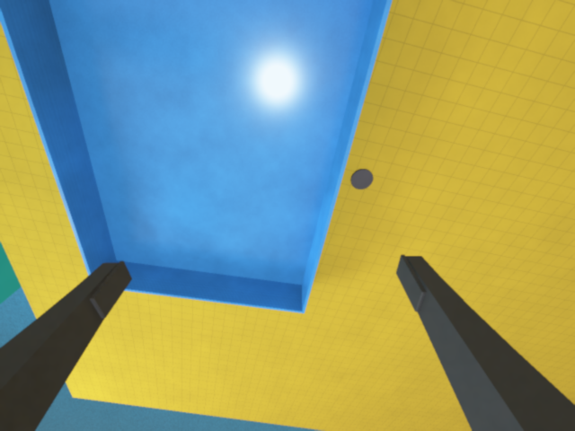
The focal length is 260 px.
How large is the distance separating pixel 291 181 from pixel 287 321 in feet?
0.678

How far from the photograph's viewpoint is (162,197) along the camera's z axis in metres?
0.253

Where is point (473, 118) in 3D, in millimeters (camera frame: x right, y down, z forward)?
(150, -78, 209)

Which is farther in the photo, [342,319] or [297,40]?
[342,319]

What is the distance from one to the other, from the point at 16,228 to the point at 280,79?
324mm

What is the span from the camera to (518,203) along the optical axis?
0.247 meters

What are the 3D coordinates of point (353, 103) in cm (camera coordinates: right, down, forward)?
(4.6, -7.9, 18.3)

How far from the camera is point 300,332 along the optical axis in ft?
1.186

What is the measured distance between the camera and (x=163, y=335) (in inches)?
14.78

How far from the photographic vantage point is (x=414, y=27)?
18.0cm

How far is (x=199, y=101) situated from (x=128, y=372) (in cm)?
46.1

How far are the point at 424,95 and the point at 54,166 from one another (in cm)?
29.0

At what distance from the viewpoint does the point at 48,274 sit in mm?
318

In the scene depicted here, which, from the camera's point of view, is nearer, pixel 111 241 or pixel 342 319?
pixel 111 241

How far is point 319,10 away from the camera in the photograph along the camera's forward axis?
174mm

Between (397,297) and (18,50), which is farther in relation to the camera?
(397,297)

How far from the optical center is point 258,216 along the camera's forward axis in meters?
0.261
